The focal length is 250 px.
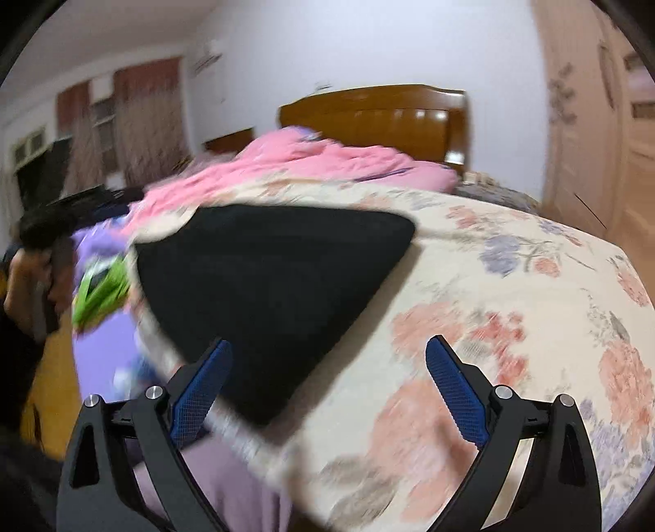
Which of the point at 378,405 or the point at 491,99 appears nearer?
the point at 378,405

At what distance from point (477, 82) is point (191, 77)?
4266 mm

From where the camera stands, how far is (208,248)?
27.8cm

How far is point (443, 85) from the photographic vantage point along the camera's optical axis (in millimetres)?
1287

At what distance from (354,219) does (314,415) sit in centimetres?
22.5

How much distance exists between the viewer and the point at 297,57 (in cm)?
180.1

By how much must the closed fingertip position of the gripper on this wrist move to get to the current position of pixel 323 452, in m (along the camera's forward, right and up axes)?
(0.011, -0.005, -0.084)

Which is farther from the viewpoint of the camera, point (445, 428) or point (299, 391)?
point (299, 391)

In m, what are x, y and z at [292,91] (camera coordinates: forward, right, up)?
(2.061, -0.364, 1.838)

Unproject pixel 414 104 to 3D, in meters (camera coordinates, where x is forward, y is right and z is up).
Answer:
(1.425, 0.603, 1.192)

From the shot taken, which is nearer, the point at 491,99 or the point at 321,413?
the point at 321,413

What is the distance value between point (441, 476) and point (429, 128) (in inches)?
71.79

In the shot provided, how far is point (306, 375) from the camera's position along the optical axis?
17.1 centimetres

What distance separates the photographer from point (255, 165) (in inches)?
52.52

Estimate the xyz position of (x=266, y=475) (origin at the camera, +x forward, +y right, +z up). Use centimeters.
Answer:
(12.8, -4.2, -13.6)

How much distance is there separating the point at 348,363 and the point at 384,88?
6.628 feet

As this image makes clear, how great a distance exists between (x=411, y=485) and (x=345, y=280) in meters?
0.17

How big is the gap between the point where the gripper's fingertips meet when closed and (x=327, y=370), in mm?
81

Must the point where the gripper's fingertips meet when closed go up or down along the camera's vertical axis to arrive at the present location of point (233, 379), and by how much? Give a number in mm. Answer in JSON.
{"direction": "down", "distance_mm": 32}

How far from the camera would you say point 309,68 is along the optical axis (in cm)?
181.9

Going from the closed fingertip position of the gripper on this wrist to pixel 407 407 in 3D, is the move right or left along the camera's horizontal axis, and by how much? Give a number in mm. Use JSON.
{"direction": "right", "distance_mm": 56}

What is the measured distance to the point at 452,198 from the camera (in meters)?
0.49

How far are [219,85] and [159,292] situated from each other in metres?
3.84

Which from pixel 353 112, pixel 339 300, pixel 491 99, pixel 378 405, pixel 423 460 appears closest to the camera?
pixel 423 460

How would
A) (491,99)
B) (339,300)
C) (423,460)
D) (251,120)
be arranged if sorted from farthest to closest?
(251,120), (491,99), (339,300), (423,460)

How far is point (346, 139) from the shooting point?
181.4 cm

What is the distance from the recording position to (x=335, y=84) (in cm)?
178.0
